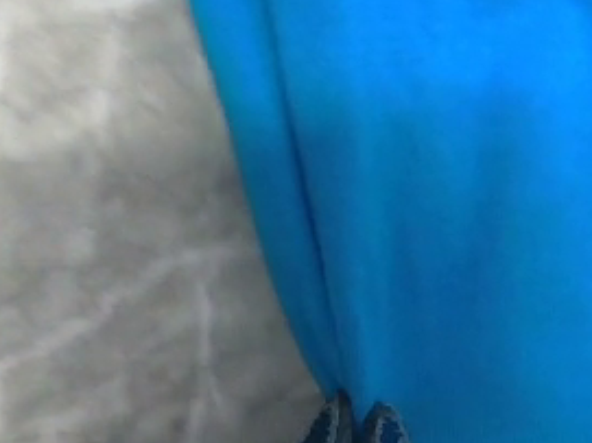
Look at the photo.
distance from camera to the spot at (453, 217) = 152 millimeters
line length the spot at (123, 354) to the spot at (5, 232) = 25 millimeters
the spot at (306, 276) depth value = 144 millimeters
viewer distance to the spot at (234, 430) = 144 millimeters
